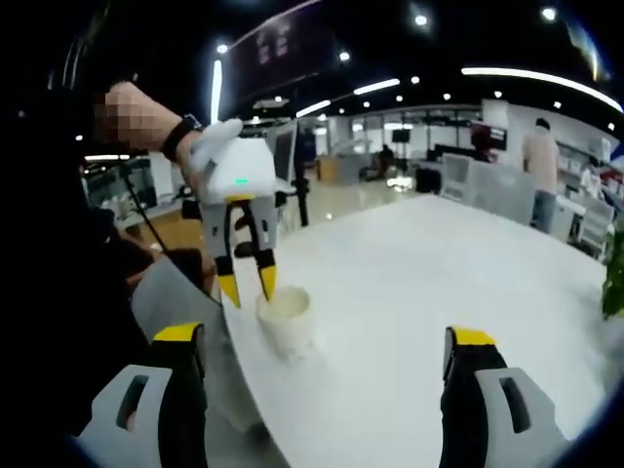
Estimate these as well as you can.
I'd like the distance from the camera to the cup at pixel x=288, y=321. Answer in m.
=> 0.217 meters
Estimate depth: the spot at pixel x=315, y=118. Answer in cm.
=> 558.2 centimeters
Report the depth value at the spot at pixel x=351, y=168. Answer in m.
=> 5.327 meters
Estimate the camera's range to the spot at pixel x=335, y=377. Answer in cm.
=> 24.5 centimeters
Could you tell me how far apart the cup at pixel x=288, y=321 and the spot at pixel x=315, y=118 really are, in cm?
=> 653.5 centimeters
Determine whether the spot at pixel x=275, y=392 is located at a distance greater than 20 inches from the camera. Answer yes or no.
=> No
